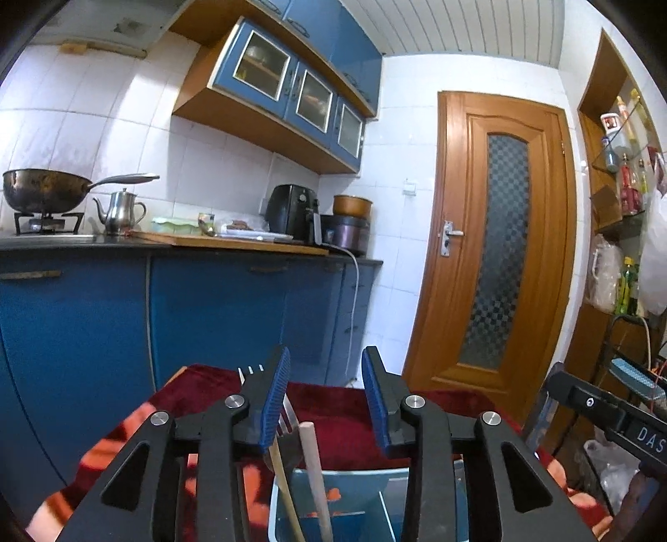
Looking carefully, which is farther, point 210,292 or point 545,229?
point 545,229

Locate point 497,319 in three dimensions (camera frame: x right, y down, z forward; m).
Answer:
(0.888, 0.177, 1.127)

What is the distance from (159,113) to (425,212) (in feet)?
4.674

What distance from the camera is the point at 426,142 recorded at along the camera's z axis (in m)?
1.291

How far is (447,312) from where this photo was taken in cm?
123.3

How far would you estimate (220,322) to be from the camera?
25.55 inches

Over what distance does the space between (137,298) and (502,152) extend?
1.656 metres

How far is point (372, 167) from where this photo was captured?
4.874ft

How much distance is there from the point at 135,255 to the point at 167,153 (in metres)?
0.672

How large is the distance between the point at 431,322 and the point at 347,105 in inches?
52.50

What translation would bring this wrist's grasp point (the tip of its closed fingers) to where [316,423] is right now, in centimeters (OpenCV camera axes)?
(-1.5, 14.8, 17.5)

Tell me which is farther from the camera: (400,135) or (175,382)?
(400,135)

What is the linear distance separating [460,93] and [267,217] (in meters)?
1.369

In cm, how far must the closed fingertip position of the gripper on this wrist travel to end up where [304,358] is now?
95.6

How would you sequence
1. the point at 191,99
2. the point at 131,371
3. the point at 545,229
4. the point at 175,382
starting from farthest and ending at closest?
the point at 545,229, the point at 191,99, the point at 131,371, the point at 175,382

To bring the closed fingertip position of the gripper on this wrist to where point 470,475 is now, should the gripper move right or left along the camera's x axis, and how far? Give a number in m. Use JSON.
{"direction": "right", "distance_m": 0.045}

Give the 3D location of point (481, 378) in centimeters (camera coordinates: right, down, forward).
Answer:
(83.7, 50.7, 115.7)

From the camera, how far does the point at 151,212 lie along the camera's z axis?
2.695 feet

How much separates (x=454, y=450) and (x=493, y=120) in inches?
64.39

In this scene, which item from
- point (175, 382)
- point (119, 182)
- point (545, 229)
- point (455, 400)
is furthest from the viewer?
point (545, 229)

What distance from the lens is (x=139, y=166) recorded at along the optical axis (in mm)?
718

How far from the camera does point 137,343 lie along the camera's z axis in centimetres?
44.9

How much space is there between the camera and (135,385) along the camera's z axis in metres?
0.444

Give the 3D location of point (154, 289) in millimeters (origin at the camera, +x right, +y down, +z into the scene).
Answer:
(-380, 10, 472)

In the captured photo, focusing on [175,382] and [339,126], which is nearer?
[175,382]

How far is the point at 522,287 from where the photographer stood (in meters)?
1.056

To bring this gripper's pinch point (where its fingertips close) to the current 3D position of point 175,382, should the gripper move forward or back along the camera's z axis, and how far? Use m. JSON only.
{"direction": "forward", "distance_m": 0.188}
